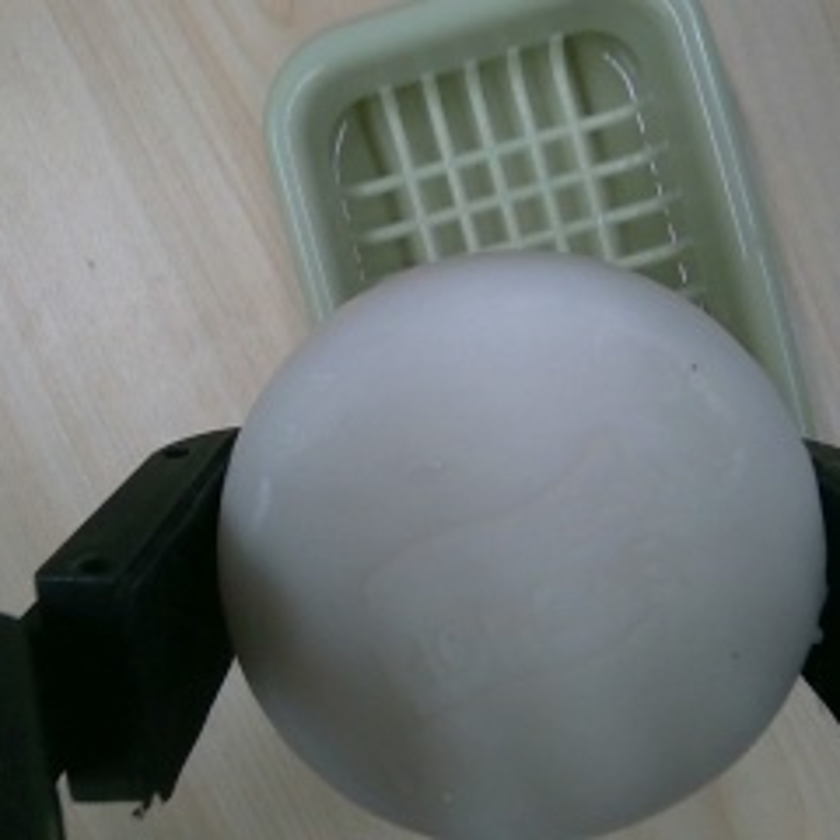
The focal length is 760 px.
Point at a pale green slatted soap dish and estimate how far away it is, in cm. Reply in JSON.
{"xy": [491, 124], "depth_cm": 16.0}
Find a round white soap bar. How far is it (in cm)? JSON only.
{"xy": [523, 526], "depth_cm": 7.0}
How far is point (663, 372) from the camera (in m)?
0.07
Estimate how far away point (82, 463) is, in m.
0.18
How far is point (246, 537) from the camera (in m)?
0.08
